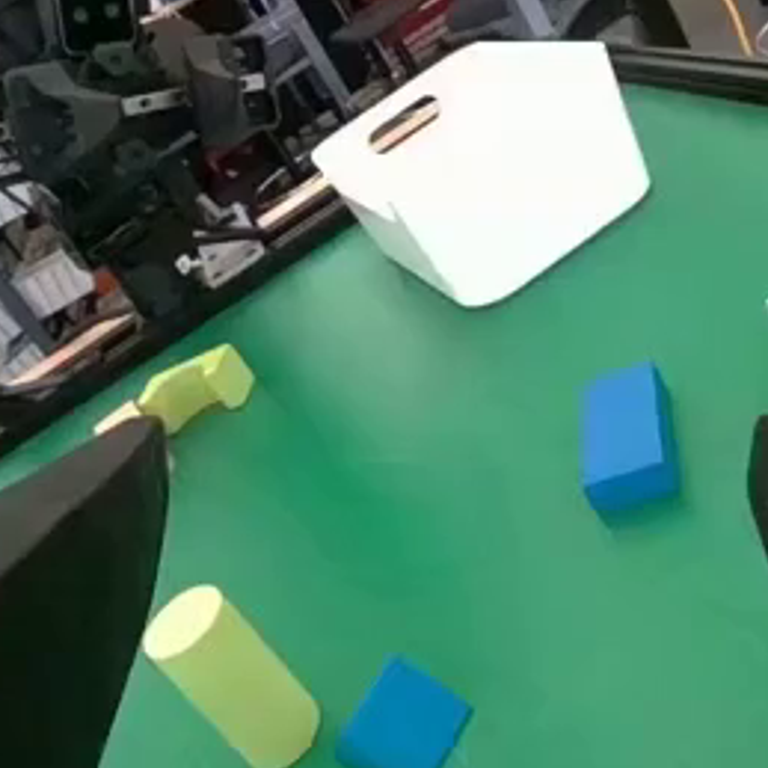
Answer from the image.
[request] If the camera pans steadily, which direction, right or left, keeps the yellow block at pixel <212, 378> in view the longest?
[reply] left
[request] If pixels are streamed from the bottom row upward, does the yellow cylinder at pixel <203, 644> arrive before the yellow block at pixel <212, 378>?
[reply] yes
[request] Which is safer from a crop that removes the top part of the photo, the yellow block at pixel <212, 378> or the yellow cylinder at pixel <203, 644>?
[reply] the yellow cylinder
